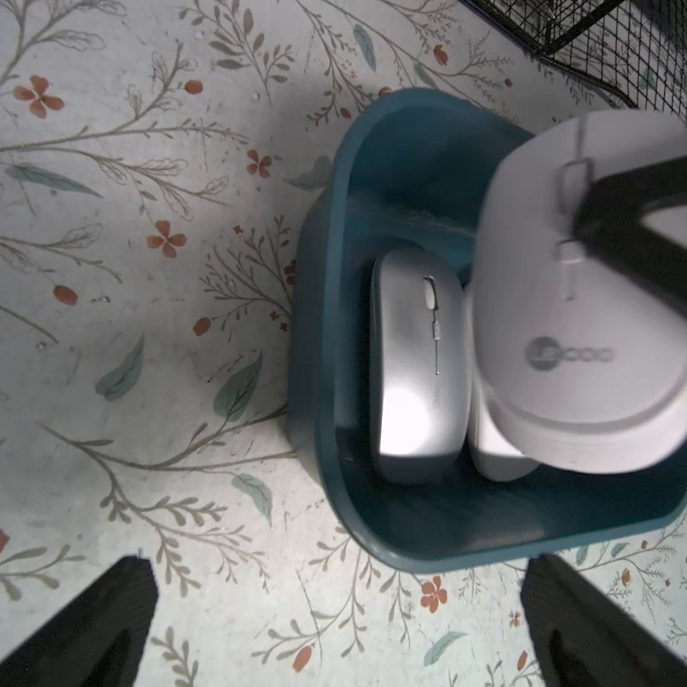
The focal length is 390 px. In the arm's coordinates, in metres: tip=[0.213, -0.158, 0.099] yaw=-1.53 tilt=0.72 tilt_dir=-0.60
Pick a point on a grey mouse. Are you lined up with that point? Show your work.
Grey mouse: pixel (418, 306)
Spot straight below the gripper: (241, 491)
Offset right in the image ~ 0.076 m
Offset up in the image ~ 0.078 m
Image right, in the arm's axes = (cos(yaw), sin(yaw)) = (cos(-1.53), sin(-1.53)) = (0.041, -0.999)
Image up, in the arm's axes = (-sin(yaw), cos(yaw)) = (0.999, 0.041)
Move = offset right * image right + offset up * image up = 0.076 * (0.041, -0.999) + 0.078 * (0.999, 0.041) = (0.081, -0.073) m
New position = tip + move = (0.213, -0.158) + (0.081, -0.073) = (0.294, -0.231) m
Distance to move = sqrt(0.081**2 + (-0.073)**2) = 0.109 m
Lined up (within 0.02 m)? 0.109 >= 0.02, so no
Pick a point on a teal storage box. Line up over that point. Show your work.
Teal storage box: pixel (422, 150)
Spot straight below the gripper: (241, 491)
Offset right in the image ~ 0.064 m
Offset up in the image ~ 0.138 m
Image right, in the arm's axes = (cos(yaw), sin(yaw)) = (cos(-1.53), sin(-1.53)) = (0.041, -0.999)
Image up, in the arm's axes = (-sin(yaw), cos(yaw)) = (0.999, 0.041)
Move = offset right * image right + offset up * image up = 0.064 * (0.041, -0.999) + 0.138 * (0.999, 0.041) = (0.140, -0.058) m
New position = tip + move = (0.213, -0.158) + (0.140, -0.058) = (0.353, -0.216) m
Distance to move = sqrt(0.140**2 + (-0.058)**2) = 0.152 m
Lined up already (within 0.02 m)? 0.152 >= 0.02, so no
